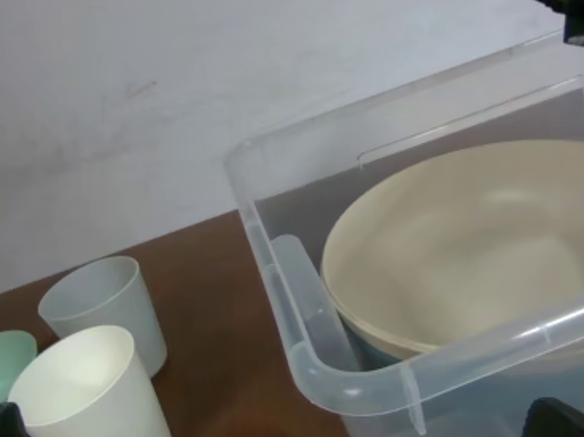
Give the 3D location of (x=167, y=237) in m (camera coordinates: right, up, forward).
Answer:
(-0.149, -0.023, 0.615)

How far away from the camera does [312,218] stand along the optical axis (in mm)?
412

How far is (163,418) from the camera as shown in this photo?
1.066 ft

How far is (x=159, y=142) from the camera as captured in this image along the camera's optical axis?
57.8 cm

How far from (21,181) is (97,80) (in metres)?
0.144

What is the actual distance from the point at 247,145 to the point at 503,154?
186 mm

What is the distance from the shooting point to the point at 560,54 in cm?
40.3

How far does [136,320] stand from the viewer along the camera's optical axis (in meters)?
0.366

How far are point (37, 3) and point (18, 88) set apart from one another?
0.281 feet

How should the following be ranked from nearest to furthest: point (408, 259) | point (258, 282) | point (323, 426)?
point (323, 426)
point (408, 259)
point (258, 282)

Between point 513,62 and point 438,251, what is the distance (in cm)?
15.6

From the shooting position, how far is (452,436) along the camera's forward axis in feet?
0.575

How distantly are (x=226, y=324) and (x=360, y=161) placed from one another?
0.174 m

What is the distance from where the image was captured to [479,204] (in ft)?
1.266

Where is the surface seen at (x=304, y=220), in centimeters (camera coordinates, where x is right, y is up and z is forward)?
(1.0, -0.2, 41.0)

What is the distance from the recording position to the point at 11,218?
579 mm

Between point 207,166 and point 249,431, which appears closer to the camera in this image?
point 249,431

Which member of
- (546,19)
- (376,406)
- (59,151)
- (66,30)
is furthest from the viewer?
(546,19)

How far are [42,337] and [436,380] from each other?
0.460 metres

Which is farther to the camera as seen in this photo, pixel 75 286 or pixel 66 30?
pixel 66 30

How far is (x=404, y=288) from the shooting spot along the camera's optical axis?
13.92 inches

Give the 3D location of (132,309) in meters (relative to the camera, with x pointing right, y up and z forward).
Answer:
(-0.113, -0.065, 0.362)

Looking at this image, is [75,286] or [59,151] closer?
[75,286]
